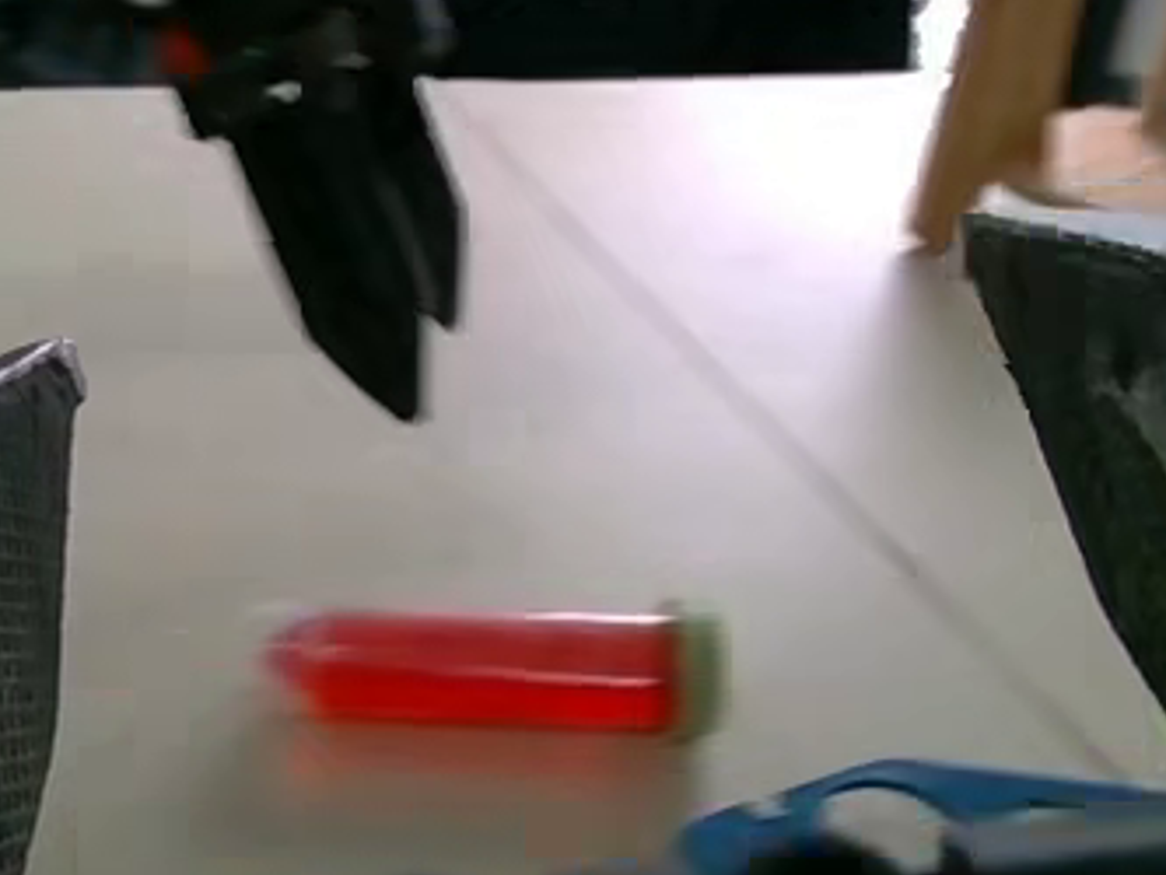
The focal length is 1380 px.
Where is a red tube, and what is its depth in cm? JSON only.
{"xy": [635, 673], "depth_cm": 31.8}
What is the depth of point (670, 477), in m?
0.441
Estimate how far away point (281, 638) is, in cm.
32.2
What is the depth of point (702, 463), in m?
0.451
